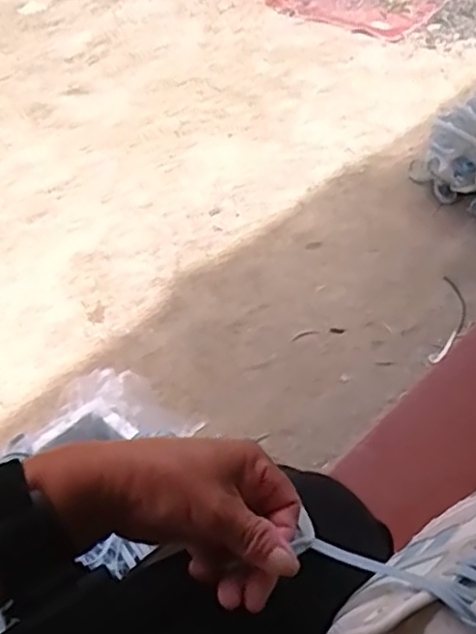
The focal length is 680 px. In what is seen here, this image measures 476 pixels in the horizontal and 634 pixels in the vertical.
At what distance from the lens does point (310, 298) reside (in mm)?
1161

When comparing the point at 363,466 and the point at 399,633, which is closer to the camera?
the point at 399,633

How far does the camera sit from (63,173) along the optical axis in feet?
4.982

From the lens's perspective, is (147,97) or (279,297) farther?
(147,97)

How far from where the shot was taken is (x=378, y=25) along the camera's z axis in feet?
5.831

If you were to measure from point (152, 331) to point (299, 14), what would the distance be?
1.087 m

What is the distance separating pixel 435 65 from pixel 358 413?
101.7 cm

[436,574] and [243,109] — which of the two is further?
[243,109]

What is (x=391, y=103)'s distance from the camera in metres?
1.530

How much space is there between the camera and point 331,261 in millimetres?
1220

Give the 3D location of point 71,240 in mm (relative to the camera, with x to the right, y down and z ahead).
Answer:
(-321, -146, 1366)

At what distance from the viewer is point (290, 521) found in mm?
383

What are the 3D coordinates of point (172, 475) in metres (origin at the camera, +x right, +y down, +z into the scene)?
(-0.033, 0.082, 0.348)

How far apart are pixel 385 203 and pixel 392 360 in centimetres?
38.5

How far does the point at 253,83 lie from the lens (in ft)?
5.482

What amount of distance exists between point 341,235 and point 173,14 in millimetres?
981

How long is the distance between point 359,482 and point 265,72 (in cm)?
113.9

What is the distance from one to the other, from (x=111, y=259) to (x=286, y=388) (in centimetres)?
46.9

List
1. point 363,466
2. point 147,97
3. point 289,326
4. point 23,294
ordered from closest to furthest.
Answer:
1. point 363,466
2. point 289,326
3. point 23,294
4. point 147,97

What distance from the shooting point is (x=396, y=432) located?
36.47 inches

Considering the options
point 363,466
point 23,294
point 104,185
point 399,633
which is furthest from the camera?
point 104,185

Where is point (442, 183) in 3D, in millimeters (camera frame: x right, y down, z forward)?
(389, -253, 1288)

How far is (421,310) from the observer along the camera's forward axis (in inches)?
43.11
